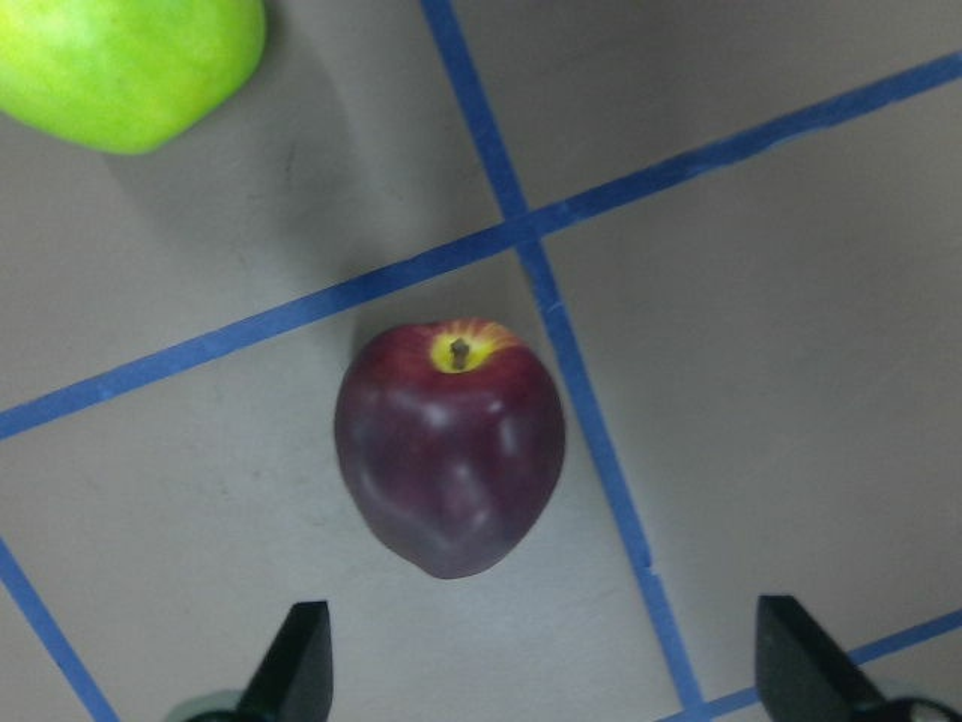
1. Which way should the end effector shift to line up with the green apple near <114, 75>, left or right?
Left
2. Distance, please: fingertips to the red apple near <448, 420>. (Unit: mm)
About 72 millimeters
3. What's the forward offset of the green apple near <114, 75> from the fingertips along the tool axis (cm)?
About 3.1 centimeters
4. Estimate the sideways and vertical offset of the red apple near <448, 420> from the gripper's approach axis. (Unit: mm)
Left: 24 millimeters, up: 33 millimeters
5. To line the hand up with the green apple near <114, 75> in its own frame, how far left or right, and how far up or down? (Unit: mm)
Left: 107 millimeters, up: 128 millimeters
